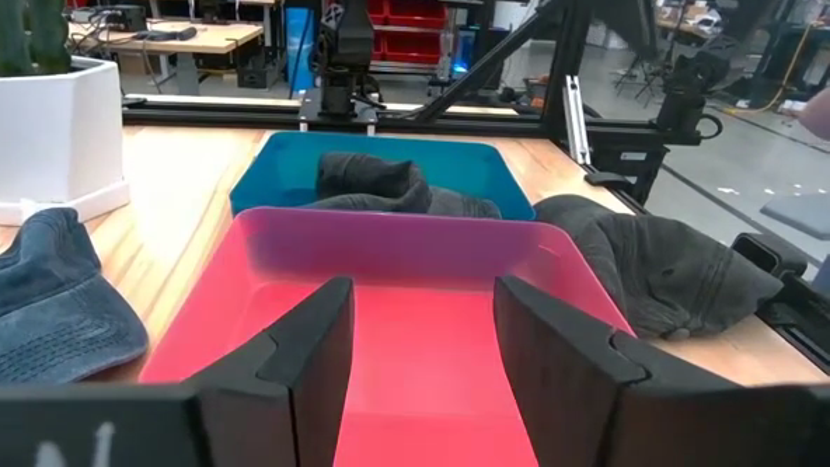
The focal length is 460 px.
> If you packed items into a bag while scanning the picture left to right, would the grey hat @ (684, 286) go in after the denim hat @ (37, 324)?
yes
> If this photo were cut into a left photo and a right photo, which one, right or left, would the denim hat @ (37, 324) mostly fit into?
left
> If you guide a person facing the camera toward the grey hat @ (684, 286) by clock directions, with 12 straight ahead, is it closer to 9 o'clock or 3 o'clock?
9 o'clock
